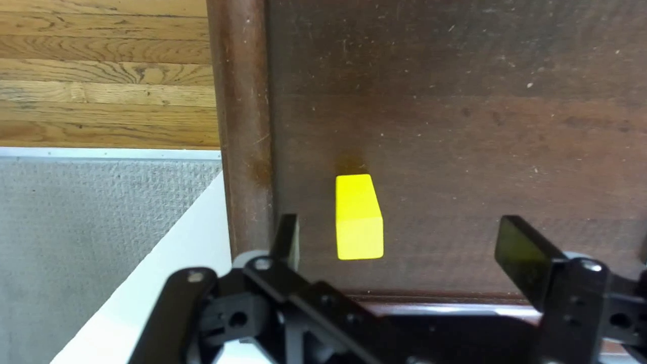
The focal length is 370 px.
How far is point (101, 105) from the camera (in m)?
0.96
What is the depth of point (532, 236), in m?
0.13
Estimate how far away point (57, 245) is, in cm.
110.4
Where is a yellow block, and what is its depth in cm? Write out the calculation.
Position in the image: (358, 215)
Opposite edges: (335, 218), (381, 215)
Size in pixels = sqrt((381 - 335)**2 + (218 - 215)**2) = 46 px
Actual size ~ 2.7 cm
Depth = focal length * actual size / size in pixels = 370 * 2.7 / 46 = 21.7 cm
